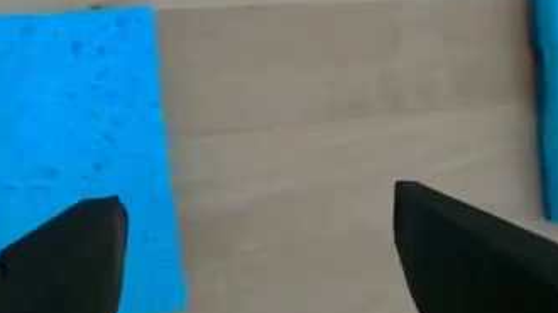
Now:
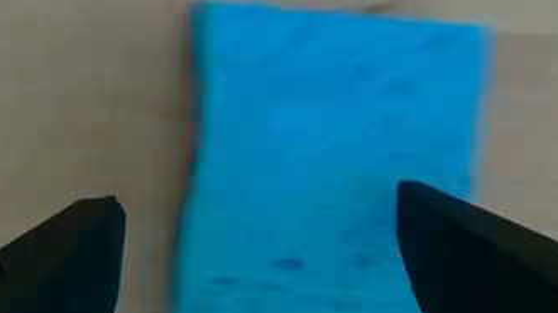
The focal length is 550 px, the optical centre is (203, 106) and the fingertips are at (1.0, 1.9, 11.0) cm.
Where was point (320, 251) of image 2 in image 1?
[68, 162]
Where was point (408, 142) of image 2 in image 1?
[114, 88]
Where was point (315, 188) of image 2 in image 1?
[57, 125]
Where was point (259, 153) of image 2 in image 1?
[15, 107]
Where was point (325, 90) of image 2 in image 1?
[53, 62]
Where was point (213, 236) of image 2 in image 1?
out of view
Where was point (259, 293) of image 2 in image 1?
[32, 192]
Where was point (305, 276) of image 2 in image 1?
[61, 179]
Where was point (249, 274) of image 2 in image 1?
[23, 182]
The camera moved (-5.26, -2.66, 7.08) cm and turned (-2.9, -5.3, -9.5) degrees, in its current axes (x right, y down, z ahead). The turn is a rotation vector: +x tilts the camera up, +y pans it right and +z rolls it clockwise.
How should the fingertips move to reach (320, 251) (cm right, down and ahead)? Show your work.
In image 1: (68, 162)
Lens distortion: small
With the camera's turn undone = (68, 162) rotated by (2.9, 5.3, 9.5) degrees = (116, 115)
Disparity in x = 116 - 320 = -204 px
Pixels from centre = 116 - 203 = -87 px
Depth = (focal length * move right - pixels from centre * move ahead) / disparity = (550 * (-5.26) - (-87) * 7.08) / (-204) = (-2893 - (-615.96)) / (-204) = -2277.04 / (-204) = 11.2 cm
Right of the camera = (x - centre x) * depth / focal length = (320 - 203) * 11.2 / 550 = 2.4 cm
Down from the camera = (y - centre y) * depth / focal length = (251 - 106) * 11.2 / 550 = 3.0 cm
From the fingertips = (right, down, depth) - fingertips = (2.4, 3.0, 11.2) - (1.0, 1.9, 11.0) = (1.4, 1.1, 0.2) cm
Would the fingertips close on that exact spot? maybe
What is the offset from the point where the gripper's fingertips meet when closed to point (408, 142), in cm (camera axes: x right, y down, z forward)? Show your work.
In image 1: (114, 88)
Lens distortion: small
With the camera's turn undone = (114, 88) rotated by (2.9, 5.3, 9.5) degrees = (172, 50)
Disparity in x = 172 - 408 = -236 px
Pixels from centre = 172 - 203 = -31 px
Depth = (focal length * move right - pixels from centre * move ahead) / disparity = (550 * (-5.26) - (-31) * 7.08) / (-236) = (-2893 - (-219.48)) / (-236) = -2673.52 / (-236) = 11.3 cm
Right of the camera = (x - centre x) * depth / focal length = (408 - 203) * 11.3 / 550 = 4.2 cm
Down from the camera = (y - centre y) * depth / focal length = (142 - 106) * 11.3 / 550 = 0.7 cm
From the fingertips = (right, down, depth) - fingertips = (4.2, 0.7, 11.3) - (1.0, 1.9, 11.0) = (3.2, -1.2, 0.3) cm
Would the fingertips close on that exact spot? maybe
